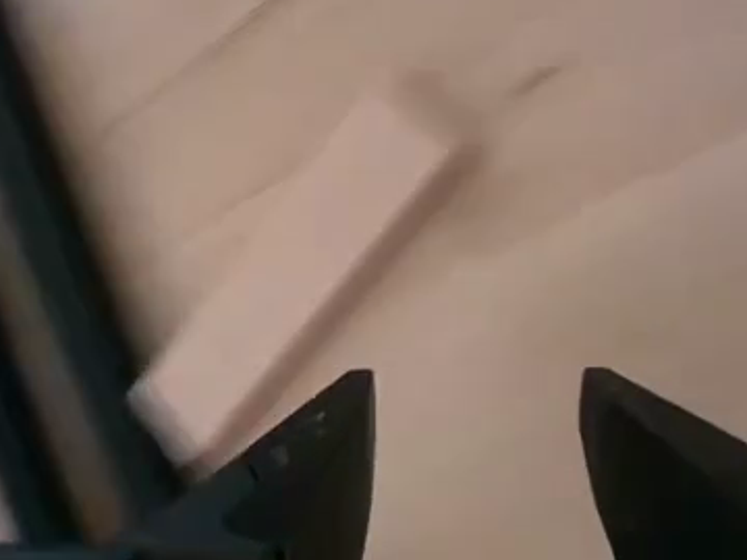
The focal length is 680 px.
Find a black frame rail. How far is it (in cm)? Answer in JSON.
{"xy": [44, 249], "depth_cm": 20.4}
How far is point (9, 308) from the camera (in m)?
0.212
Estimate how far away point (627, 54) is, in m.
0.152
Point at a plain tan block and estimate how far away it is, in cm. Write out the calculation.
Pixel: (303, 264)
Edges: (252, 236), (339, 306)
Span in the image = sqrt((339 - 252)^2 + (306 - 236)^2) = 112 px
True span ≈ 3.0 cm
Depth = focal length * true span / span in the image = 680 * 3.0 / 112 = 18.2 cm
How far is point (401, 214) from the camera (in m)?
0.169
